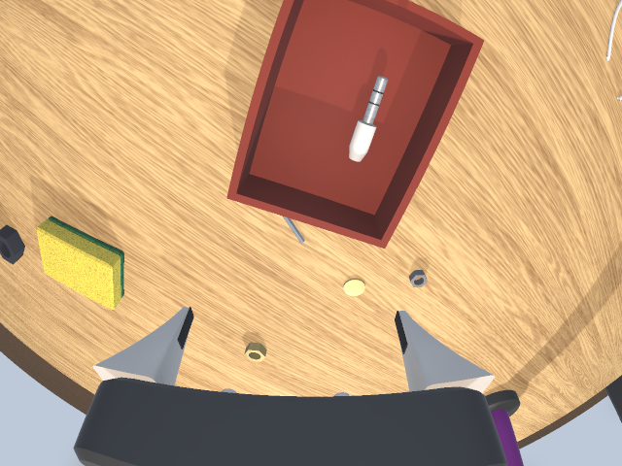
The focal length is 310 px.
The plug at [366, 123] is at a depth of 7 inches.
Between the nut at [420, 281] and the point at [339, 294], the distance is 3 inches.
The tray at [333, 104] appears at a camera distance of 7 inches.
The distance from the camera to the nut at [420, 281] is 10 inches.
